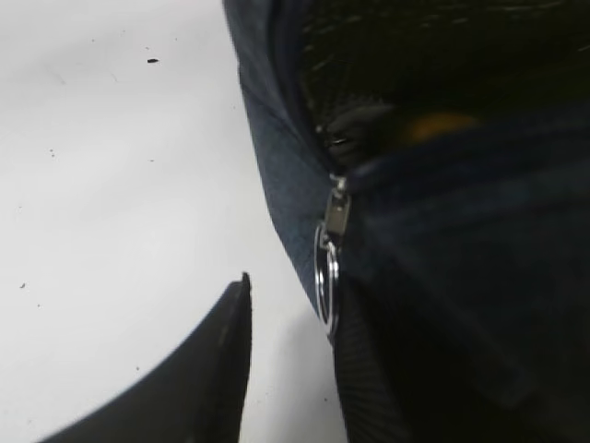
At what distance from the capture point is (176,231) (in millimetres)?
213

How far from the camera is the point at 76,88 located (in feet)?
0.97

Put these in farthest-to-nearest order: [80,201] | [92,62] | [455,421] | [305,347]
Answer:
[92,62], [80,201], [305,347], [455,421]

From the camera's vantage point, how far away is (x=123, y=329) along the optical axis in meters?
0.18

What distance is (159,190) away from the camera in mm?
230

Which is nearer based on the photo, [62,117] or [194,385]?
[194,385]

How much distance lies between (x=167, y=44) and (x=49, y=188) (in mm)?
136

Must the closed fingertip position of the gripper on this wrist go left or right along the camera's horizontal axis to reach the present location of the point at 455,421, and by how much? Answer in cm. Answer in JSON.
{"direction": "right", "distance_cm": 2.3}

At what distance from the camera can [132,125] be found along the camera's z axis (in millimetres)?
266

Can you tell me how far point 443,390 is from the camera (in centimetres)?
7.0

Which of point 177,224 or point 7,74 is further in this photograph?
point 7,74

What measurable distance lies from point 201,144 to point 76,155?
7.1cm

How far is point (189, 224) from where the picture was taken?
21.4 cm

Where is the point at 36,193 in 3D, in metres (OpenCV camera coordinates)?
(-0.136, -0.006, 0.238)

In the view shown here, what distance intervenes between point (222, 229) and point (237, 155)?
0.157ft

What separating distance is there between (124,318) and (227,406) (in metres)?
0.12

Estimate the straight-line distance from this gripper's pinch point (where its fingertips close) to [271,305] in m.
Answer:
0.06

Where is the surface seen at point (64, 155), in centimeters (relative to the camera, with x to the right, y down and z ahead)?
(-13.0, -2.8, 25.5)

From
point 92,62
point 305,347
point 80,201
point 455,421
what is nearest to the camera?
point 455,421

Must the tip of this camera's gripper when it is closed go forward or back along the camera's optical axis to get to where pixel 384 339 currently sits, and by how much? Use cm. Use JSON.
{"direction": "back", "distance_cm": 3.5}

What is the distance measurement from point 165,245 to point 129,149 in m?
0.07

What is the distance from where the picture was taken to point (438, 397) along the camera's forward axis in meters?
0.07

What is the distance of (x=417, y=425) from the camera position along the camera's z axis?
0.06 meters

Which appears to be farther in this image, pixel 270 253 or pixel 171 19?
pixel 171 19

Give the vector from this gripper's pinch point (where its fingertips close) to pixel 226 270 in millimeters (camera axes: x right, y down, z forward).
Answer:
(-30, 3, 75)

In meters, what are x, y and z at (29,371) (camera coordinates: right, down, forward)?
(-0.104, 0.065, 0.177)

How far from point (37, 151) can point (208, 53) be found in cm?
12.2
